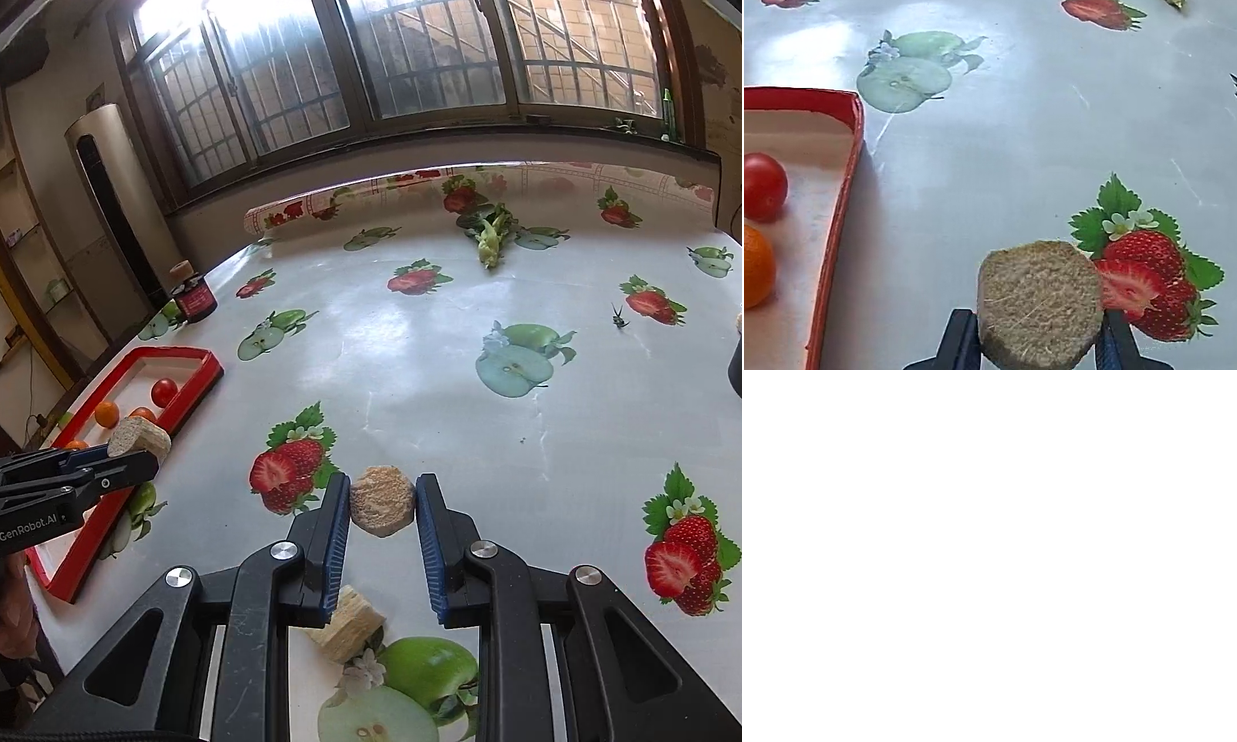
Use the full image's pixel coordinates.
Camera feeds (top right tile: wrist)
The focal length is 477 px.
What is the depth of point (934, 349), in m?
0.186
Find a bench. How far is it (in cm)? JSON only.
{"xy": [982, 126], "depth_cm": 27.1}
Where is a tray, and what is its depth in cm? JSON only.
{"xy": [832, 234], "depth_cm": 18.0}
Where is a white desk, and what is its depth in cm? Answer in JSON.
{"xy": [1028, 126], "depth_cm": 27.7}
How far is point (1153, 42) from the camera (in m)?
0.362
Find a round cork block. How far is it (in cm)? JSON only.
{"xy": [1039, 341], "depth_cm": 10.5}
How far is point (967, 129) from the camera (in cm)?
26.9
